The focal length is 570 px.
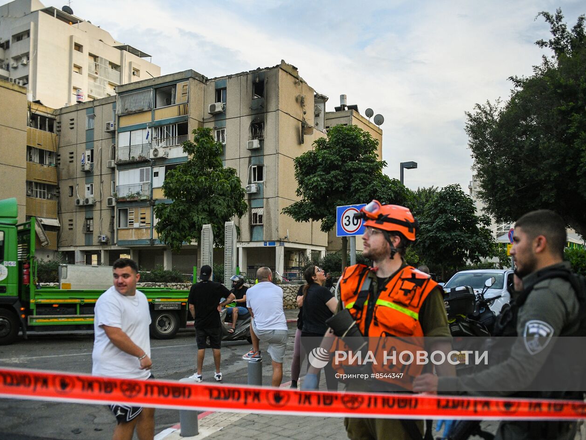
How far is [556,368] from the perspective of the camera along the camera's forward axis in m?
2.42

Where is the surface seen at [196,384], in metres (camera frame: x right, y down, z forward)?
(-0.50, 0.85, 2.91)

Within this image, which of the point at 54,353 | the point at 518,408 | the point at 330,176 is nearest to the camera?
the point at 518,408

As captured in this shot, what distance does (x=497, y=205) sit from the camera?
74.8 ft

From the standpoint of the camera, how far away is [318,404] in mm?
2860

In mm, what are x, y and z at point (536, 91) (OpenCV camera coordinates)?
(9207, -4837, 21278)

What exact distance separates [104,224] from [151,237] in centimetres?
540

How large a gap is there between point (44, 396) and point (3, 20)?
2374 inches

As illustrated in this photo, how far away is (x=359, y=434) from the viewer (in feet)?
10.4

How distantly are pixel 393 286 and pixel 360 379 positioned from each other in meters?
0.61

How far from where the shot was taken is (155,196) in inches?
1518

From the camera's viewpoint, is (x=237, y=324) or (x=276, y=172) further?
(x=276, y=172)

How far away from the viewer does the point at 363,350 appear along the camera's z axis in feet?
10.3

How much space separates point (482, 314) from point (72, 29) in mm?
54821

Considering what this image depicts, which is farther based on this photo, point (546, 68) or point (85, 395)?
point (546, 68)

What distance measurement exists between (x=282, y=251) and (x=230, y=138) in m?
8.26

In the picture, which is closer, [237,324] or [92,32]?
[237,324]

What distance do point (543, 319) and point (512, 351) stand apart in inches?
7.8

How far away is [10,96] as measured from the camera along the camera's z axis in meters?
38.2

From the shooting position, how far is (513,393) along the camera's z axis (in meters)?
2.45

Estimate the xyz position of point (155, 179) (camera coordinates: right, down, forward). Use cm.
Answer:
(-934, -278, 3859)

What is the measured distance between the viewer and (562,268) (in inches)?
96.0

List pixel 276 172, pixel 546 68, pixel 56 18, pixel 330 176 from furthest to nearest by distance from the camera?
1. pixel 56 18
2. pixel 276 172
3. pixel 330 176
4. pixel 546 68
